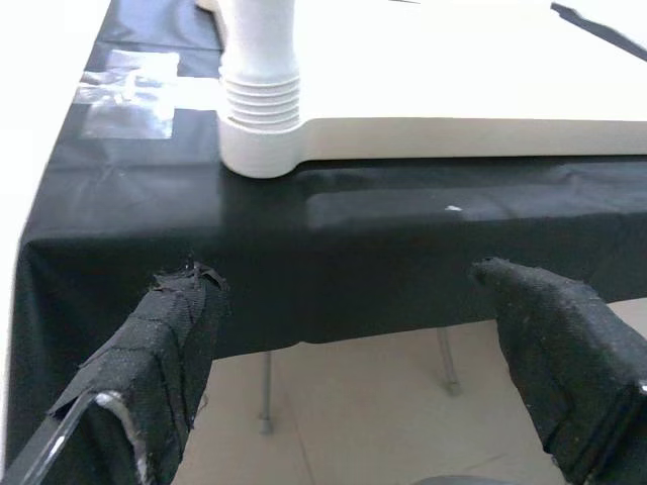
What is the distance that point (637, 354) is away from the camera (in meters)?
0.063

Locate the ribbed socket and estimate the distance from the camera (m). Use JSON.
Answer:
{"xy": [262, 110], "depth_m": 0.244}

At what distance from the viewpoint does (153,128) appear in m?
0.304

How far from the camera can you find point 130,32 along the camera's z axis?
1.341ft

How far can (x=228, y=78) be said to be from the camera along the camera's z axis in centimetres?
23.8

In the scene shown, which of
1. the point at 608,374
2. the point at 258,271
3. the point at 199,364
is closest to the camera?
the point at 608,374

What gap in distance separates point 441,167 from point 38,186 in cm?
27.9

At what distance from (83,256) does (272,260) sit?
10.7 cm

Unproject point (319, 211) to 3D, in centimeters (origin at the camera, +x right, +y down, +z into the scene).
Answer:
(-0.2, -2.0, 26.8)

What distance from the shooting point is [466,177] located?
32.1cm

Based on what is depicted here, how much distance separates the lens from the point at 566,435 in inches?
2.78

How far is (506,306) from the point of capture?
91mm

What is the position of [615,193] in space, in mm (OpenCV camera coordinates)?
(235, -39, 323)

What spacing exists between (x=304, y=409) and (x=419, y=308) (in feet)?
2.115

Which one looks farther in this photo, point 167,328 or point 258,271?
point 258,271

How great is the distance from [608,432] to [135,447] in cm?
7.4

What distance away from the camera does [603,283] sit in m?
0.337

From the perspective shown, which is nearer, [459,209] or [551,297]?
[551,297]
